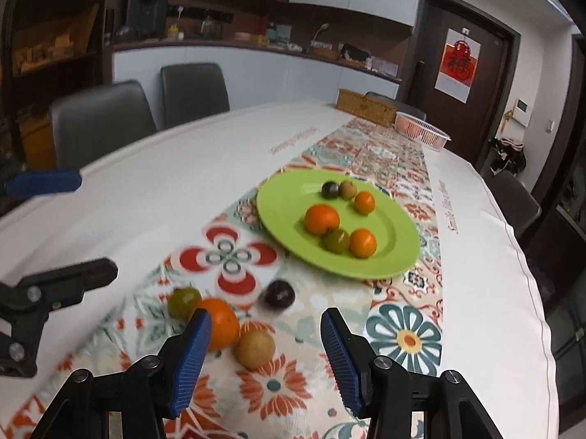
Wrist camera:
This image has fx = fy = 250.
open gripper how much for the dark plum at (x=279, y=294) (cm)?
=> About 2.5 cm, judging by the image.
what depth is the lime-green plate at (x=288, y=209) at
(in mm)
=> 316 mm.
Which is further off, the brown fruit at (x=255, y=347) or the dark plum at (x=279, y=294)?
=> The dark plum, by depth.
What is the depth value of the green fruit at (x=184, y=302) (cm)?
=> Maybe 18.3 cm.
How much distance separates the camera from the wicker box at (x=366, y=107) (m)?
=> Estimated at 0.892 m.
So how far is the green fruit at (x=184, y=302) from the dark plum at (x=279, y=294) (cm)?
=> Somewhere around 7.7 cm.
